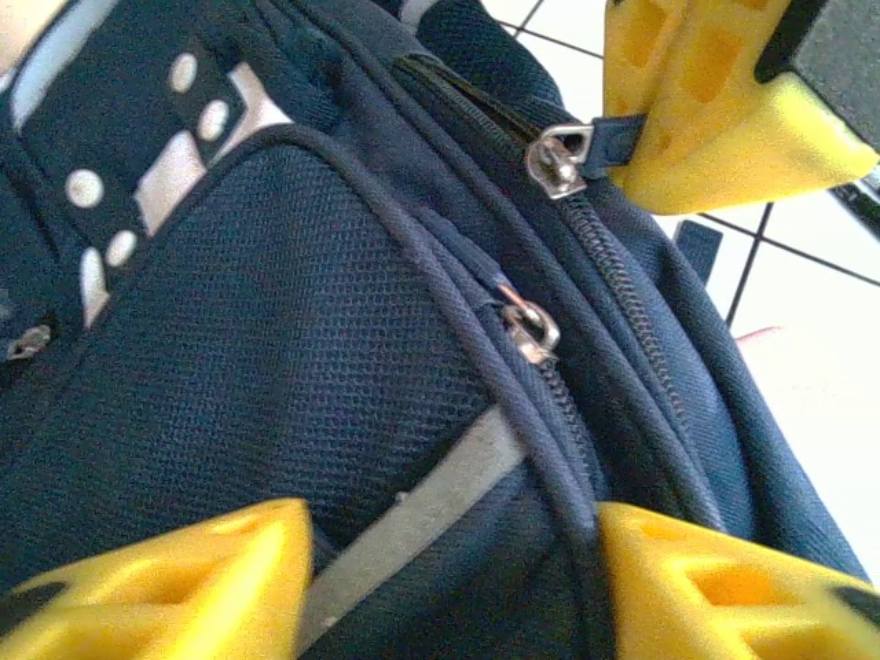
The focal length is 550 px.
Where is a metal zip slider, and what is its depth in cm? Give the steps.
Pixel: (552, 164)
Opposite edges: (559, 125), (559, 198)
Span in pixels = 198 - 125 = 73 px
Actual span ≈ 1.4 cm
Depth = focal length * actual span / span in pixels = 550 * 1.4 / 73 = 10.5 cm
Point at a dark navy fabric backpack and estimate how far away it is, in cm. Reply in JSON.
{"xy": [322, 264], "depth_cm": 11.4}
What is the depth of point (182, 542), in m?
0.075
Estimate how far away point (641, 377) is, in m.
0.100
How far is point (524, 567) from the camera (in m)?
0.088
